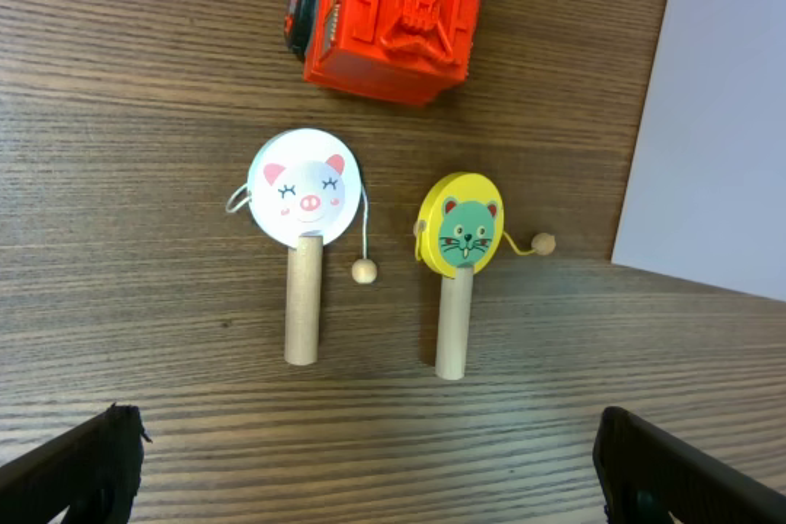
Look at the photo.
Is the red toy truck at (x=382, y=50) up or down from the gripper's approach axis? The gripper should go up.
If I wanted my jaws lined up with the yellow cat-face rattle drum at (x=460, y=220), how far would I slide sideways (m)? Roughly 0.041 m right.
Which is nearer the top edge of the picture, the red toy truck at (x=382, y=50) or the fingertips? The red toy truck at (x=382, y=50) is closer to the top edge than the fingertips.
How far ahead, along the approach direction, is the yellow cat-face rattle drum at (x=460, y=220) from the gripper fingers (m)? About 0.134 m, forward only.
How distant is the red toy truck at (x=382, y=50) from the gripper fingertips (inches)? 4.5 in, roughly.
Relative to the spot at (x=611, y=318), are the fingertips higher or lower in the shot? The fingertips are lower in the shot.
